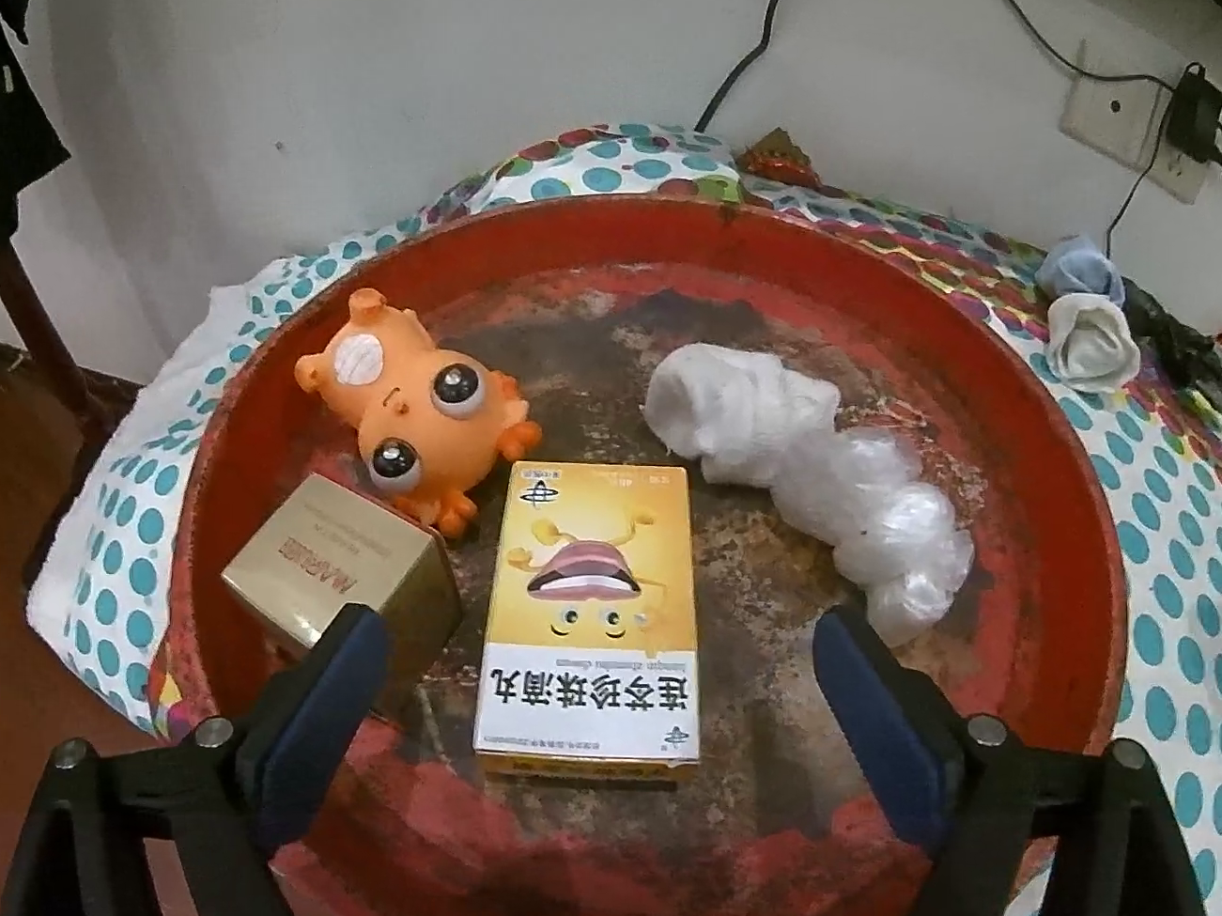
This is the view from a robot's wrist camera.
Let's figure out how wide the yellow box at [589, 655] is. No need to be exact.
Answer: roughly 5cm
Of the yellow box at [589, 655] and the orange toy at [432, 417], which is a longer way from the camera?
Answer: The orange toy lies farther out.
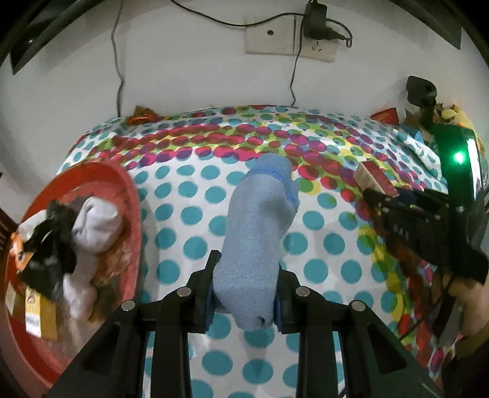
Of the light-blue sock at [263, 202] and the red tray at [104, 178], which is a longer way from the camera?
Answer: The red tray lies farther out.
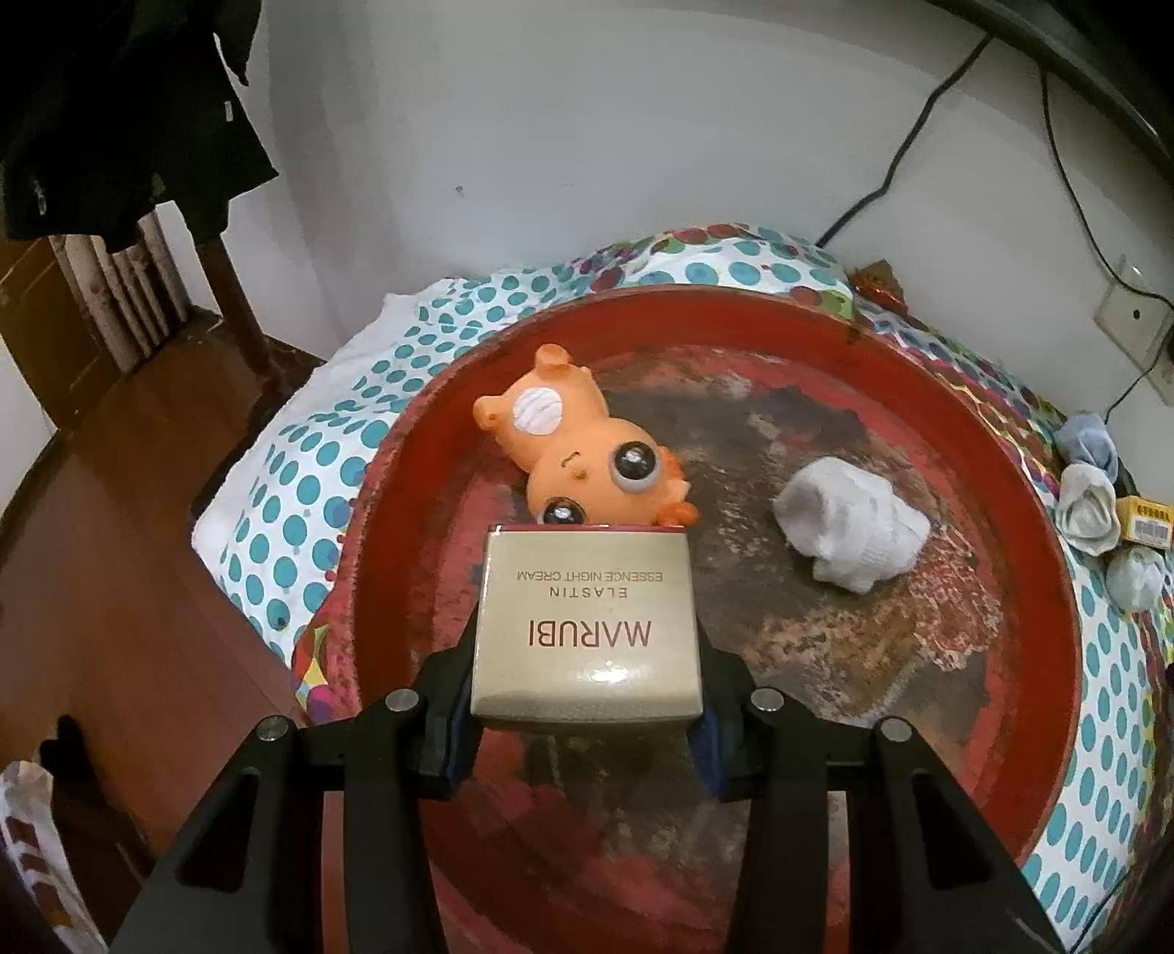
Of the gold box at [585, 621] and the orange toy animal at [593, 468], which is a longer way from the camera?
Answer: The orange toy animal lies farther out.
